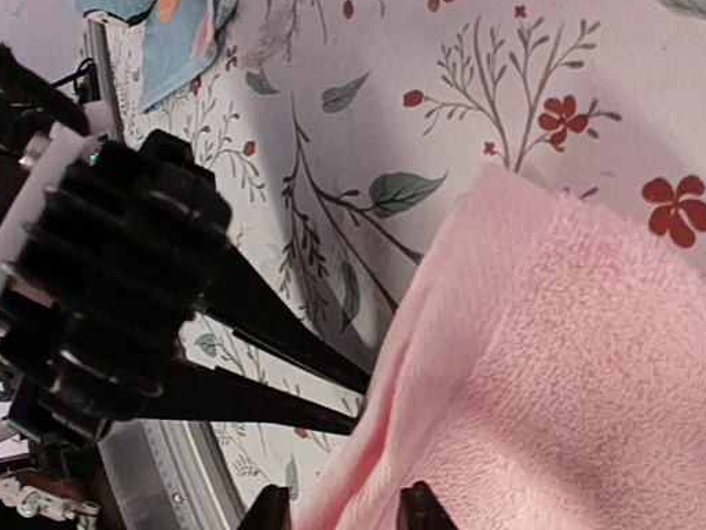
Query: Of pixel (673, 149) and pixel (531, 507), which sits deeper in the scene?
Result: pixel (531, 507)
Query: Give me the range from the camera to pixel (530, 337). Report lengths in millimeters. A rough figure will do.
Result: around 110 mm
Query: Compare the depth of pixel (613, 113) and pixel (456, 263). Which is farther?
Result: pixel (456, 263)
Query: What depth does the camera see pixel (681, 507) at? Report lengths in millimeters. A rough figure will do.
Result: around 79 mm
